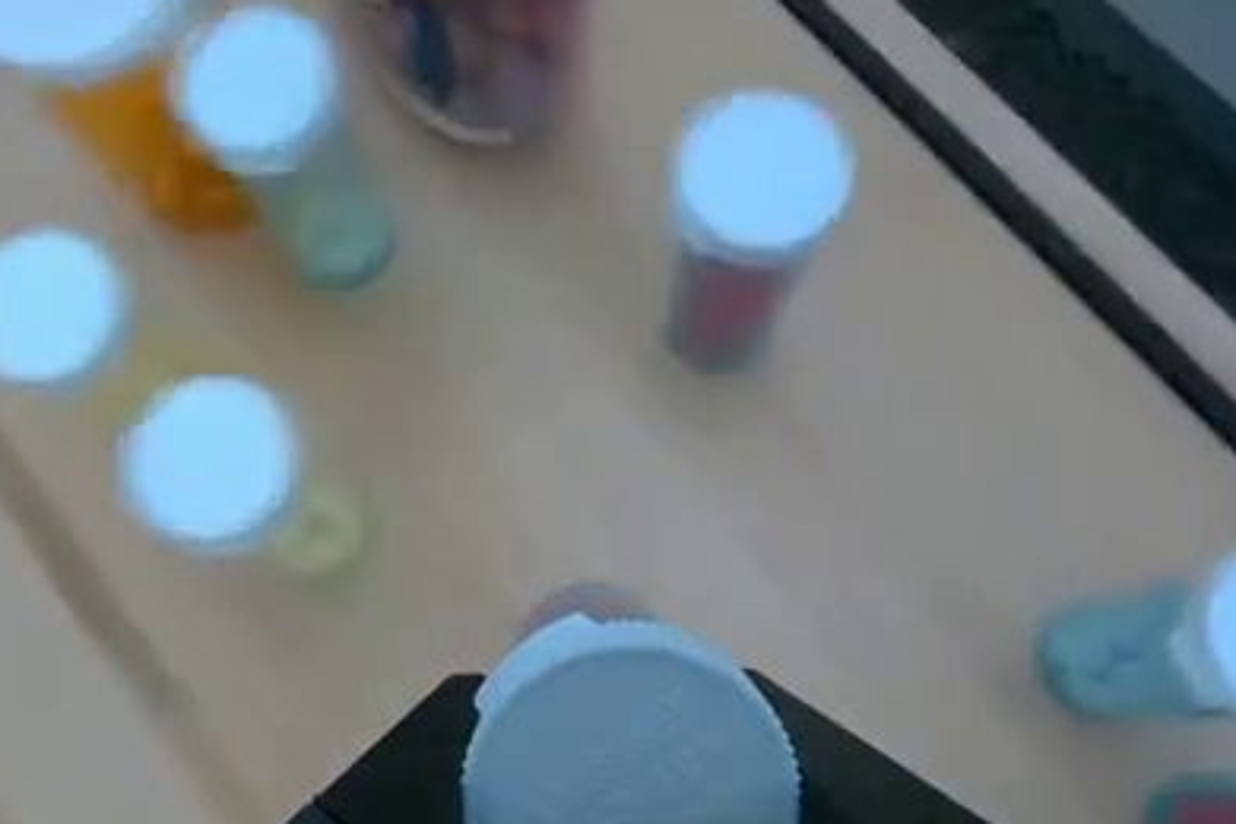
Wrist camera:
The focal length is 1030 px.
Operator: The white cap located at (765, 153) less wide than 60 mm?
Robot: Yes
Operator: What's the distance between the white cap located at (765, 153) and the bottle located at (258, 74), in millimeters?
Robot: 82
